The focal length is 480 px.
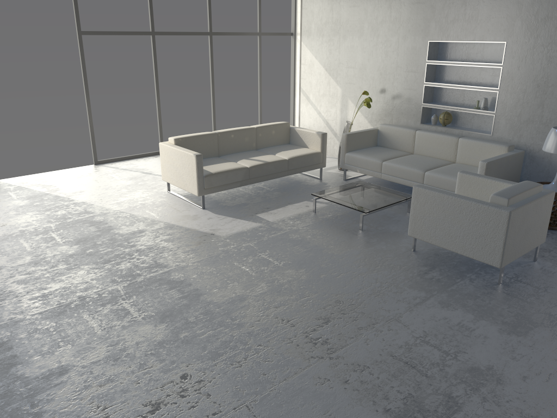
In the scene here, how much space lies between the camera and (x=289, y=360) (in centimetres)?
273

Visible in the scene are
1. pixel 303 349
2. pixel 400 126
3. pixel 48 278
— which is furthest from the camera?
pixel 400 126

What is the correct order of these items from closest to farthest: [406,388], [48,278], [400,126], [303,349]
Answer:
1. [406,388]
2. [303,349]
3. [48,278]
4. [400,126]

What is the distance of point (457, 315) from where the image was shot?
3165mm

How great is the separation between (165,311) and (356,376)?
134 centimetres

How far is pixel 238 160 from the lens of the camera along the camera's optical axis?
554 cm

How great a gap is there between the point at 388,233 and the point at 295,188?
1633 millimetres

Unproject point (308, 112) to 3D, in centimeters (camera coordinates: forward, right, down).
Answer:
(750, 47, -150)

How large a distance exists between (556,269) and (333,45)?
435 cm

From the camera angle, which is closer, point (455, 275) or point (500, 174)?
point (455, 275)

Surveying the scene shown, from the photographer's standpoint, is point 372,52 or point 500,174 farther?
point 372,52

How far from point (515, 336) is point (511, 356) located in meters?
0.23

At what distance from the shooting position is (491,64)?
17.0ft

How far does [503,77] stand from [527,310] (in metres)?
2.90

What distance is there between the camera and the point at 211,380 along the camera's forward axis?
2564mm

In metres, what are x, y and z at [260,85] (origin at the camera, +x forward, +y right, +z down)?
(8.27, -0.30, -2.12)

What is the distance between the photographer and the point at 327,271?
376 centimetres

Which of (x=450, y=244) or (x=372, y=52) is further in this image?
(x=372, y=52)

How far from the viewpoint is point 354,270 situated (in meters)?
3.78

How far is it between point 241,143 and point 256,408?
3957mm

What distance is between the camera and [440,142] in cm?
560

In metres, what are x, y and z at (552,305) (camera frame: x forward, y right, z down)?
(3.30, 1.87, 0.66)

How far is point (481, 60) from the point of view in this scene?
18.0 ft
